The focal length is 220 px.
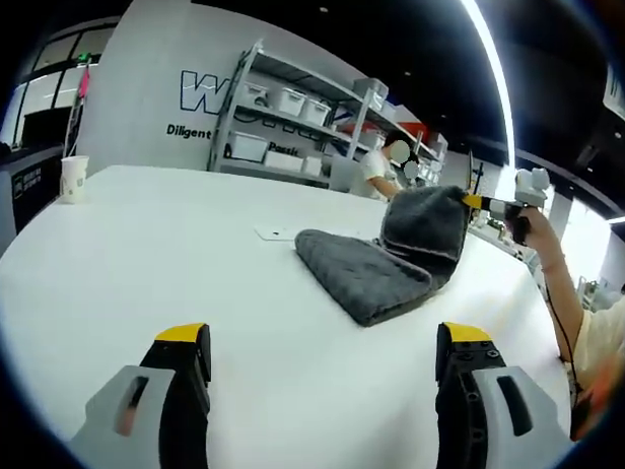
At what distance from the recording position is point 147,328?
119mm

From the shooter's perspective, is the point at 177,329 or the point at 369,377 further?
the point at 369,377

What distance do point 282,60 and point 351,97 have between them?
1064mm

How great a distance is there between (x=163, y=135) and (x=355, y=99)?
2.34m

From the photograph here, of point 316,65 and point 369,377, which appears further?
point 316,65

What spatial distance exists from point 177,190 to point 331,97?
9.291 feet

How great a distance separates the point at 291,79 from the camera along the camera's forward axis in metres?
2.12

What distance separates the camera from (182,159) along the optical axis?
6.552 ft

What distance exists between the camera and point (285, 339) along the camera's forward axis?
164mm

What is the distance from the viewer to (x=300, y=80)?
2107 mm

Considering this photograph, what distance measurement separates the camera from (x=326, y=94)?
2477mm

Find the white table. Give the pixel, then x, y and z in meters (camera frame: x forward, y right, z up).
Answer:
(145, 254), at (0.199, -0.200, -0.024)

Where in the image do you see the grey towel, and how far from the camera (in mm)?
[383,269], 288 mm

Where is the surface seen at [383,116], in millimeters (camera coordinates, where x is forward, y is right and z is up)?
(2593, 984, 1672)

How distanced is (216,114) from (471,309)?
104.81 inches

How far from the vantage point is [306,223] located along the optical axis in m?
0.48

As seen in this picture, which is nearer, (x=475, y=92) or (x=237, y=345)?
(x=237, y=345)

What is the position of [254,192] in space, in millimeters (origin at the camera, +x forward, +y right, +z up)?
(643, -182, 130)

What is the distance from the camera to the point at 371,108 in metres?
2.43
